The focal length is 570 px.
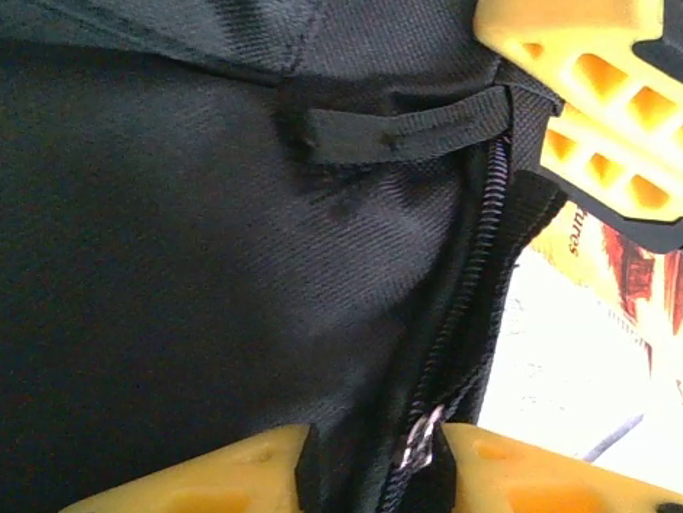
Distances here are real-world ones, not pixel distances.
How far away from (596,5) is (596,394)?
20.7cm

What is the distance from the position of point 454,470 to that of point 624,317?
17.9cm

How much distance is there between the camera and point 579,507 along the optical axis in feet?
0.234

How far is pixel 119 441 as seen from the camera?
88mm

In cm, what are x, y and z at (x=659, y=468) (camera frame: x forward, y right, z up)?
(28.6, 16.5, -11.0)

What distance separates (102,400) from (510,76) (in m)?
0.101

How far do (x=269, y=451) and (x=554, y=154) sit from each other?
0.314 feet

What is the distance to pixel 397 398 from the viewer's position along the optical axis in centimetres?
10.3

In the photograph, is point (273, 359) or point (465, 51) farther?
point (465, 51)

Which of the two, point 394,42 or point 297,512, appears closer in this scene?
point 297,512

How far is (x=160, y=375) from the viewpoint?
90 mm

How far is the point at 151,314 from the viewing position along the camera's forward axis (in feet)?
0.290

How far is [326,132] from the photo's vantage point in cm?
10.0

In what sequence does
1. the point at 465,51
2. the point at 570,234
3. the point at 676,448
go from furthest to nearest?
the point at 676,448, the point at 570,234, the point at 465,51

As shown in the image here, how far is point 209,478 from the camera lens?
75 millimetres

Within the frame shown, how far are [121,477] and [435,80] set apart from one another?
93 mm

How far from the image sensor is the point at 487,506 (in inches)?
2.59

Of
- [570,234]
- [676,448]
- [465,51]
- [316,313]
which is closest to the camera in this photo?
[316,313]

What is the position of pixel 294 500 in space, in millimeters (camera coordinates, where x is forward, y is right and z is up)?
(77, -6, -33)

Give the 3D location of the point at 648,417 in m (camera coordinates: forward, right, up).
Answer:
(0.283, 0.158, -0.083)

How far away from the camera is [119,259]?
0.281 feet

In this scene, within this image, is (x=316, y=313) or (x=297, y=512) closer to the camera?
(x=297, y=512)
